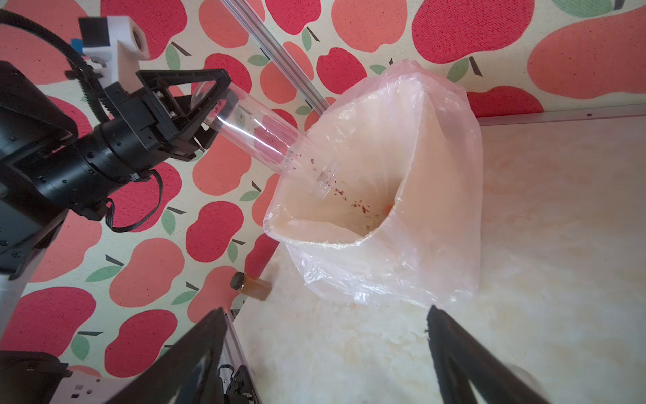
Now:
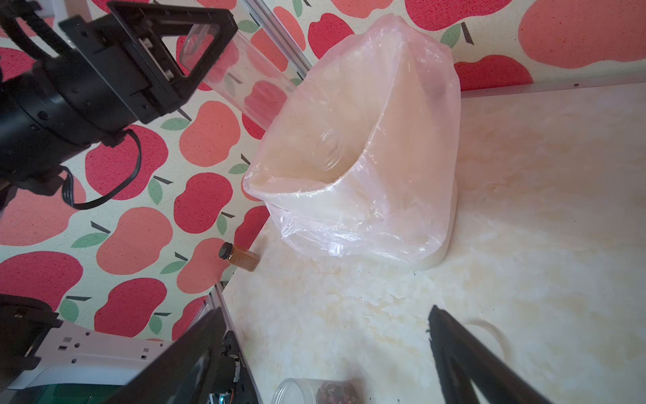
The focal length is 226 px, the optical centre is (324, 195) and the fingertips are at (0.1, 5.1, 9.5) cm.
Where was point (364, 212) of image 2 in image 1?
[393, 264]
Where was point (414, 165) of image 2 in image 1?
[441, 214]
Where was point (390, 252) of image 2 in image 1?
[418, 300]
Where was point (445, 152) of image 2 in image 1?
[471, 198]
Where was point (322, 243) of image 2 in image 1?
[346, 289]
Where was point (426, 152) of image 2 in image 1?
[452, 199]
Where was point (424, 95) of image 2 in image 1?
[445, 142]
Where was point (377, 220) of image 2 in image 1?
[407, 271]
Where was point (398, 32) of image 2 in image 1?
[417, 82]
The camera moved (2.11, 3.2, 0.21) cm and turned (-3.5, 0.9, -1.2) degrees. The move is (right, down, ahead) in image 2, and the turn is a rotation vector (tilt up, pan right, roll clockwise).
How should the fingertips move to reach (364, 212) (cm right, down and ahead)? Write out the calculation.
Match in image 1: (393, 264)
Lens distortion: small, but non-square pixels can throw off triangulation
Depth by eye ≈ 20.0 cm
Right of the camera = (x − centre x) × depth / focal length = (364 − 324) × 20.0 / 226 = 3.5 cm
Down from the camera = (y − centre y) × depth / focal length = (212 − 195) × 20.0 / 226 = 1.5 cm
From the fingertips = (right, down, depth) − fingertips = (3.5, 1.5, 20.0) − (0.1, 5.1, 9.5) = (3.4, -3.6, 10.5) cm
Between the fingers? no
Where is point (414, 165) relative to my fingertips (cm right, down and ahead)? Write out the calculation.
Match in image 1: (441, 214)
Lens distortion: small, but non-square pixels can throw off triangulation
Depth by eye ≈ 20.8 cm
Right of the camera ≈ 8.2 cm
Down from the camera ≈ -2.5 cm
From the fingertips = (right, down, depth) − fingertips = (8.2, -2.5, 20.8) − (0.1, 5.1, 9.5) = (8.1, -7.6, 11.3) cm
Between the fingers? no
